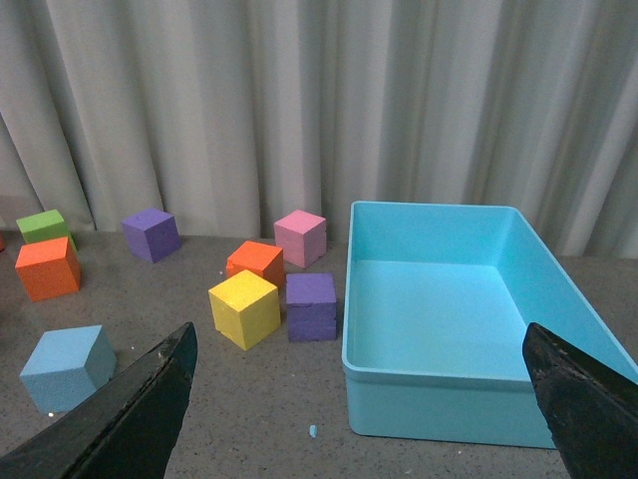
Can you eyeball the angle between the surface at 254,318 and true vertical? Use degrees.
3
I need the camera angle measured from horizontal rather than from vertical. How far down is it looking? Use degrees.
29
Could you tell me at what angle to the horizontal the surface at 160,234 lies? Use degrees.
89
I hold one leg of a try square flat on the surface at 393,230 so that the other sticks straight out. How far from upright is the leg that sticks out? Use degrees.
88
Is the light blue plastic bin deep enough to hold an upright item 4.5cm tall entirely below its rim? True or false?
true
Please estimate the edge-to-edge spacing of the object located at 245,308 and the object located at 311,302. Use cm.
1.0
